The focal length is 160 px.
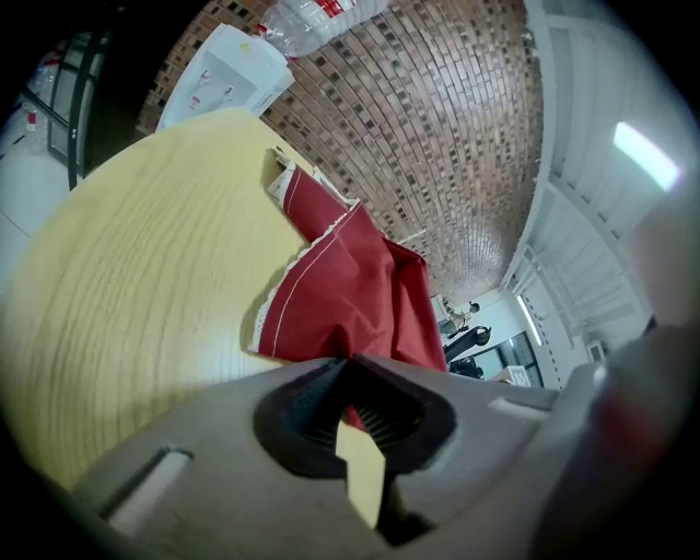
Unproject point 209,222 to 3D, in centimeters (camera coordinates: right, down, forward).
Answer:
(-9.6, -3.7, 9.0)

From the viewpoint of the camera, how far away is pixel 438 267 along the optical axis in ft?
7.032

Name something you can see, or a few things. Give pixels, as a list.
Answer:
- tablecloth [351, 284]

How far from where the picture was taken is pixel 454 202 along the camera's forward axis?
125.8cm

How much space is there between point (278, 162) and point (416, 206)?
1.301 meters

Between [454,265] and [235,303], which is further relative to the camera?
[454,265]

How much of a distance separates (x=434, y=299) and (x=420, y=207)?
7.789ft

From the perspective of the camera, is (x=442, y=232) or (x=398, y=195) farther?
(x=442, y=232)

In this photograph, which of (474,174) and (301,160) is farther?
(474,174)

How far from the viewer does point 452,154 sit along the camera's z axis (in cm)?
89.3

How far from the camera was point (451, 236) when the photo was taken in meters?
1.639

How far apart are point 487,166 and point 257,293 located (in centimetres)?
170.9

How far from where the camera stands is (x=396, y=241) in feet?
5.164

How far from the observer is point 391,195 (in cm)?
114.0

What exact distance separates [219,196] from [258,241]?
1.95 inches

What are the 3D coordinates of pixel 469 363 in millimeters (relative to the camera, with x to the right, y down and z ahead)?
(3024, 2219, 3363)

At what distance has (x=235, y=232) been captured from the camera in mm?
106

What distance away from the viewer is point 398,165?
0.950 meters
